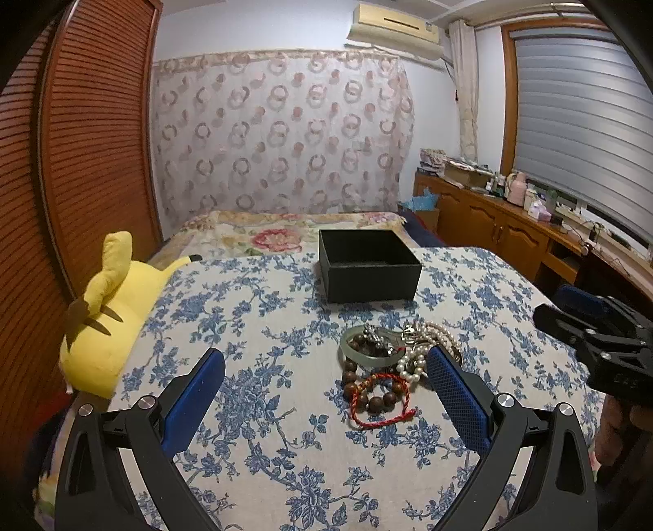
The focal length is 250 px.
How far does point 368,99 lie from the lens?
69.58 inches

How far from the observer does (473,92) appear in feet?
4.90

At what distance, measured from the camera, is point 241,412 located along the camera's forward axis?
7.66 inches

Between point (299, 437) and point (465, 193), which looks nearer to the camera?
point (299, 437)

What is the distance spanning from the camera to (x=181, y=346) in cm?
25.3

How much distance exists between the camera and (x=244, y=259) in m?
0.44

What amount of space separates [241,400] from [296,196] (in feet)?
6.92

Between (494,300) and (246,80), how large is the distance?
2.22 metres

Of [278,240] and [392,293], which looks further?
[278,240]

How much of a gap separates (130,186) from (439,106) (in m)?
2.58

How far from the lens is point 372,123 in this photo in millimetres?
1885

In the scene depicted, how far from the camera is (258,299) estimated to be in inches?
13.40

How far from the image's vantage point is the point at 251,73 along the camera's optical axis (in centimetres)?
147.9

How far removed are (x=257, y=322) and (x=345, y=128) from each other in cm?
209.9

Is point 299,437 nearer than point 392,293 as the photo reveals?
Yes

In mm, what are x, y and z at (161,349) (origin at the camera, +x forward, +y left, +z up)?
(246, 198, -85)

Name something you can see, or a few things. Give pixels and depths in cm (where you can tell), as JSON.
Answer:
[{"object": "open black box", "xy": [369, 272], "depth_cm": 31.5}, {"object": "yellow plush toy", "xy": [110, 315]}, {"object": "blue-flowered bedspread", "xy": [261, 327], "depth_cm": 29.4}, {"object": "red cord bracelet", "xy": [382, 398]}]

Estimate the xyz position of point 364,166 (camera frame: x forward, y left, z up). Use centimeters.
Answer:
(209.1, -34.6, 100.5)
